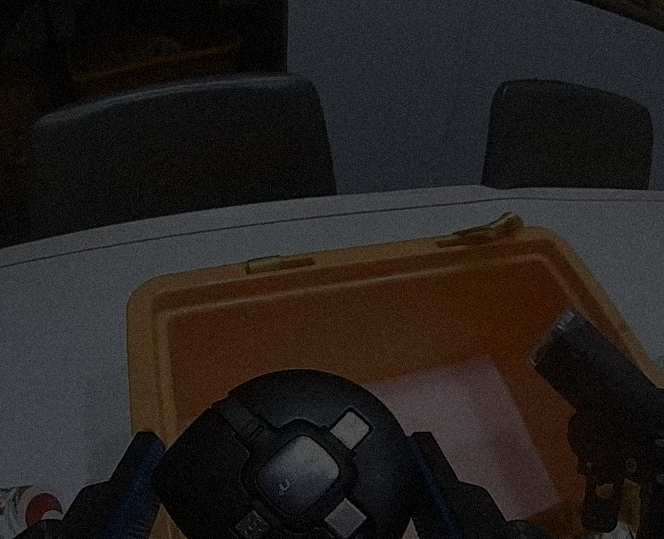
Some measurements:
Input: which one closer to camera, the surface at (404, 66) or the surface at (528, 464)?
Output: the surface at (528, 464)
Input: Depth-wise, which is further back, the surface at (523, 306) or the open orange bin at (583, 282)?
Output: the surface at (523, 306)
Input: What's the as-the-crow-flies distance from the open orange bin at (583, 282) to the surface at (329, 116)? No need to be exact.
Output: roughly 721 millimetres
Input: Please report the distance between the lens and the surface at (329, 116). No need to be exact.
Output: roughly 920 millimetres
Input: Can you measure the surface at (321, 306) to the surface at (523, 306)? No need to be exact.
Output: roughly 168 millimetres
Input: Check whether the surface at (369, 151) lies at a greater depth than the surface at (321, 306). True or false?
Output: true
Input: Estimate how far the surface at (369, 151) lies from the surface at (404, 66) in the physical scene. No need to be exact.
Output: roughly 207 millimetres
